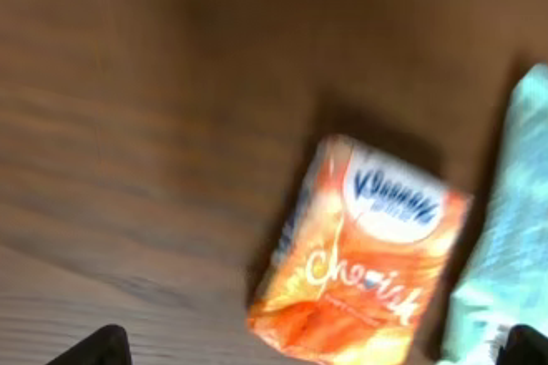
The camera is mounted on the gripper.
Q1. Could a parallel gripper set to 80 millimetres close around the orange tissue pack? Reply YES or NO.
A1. YES

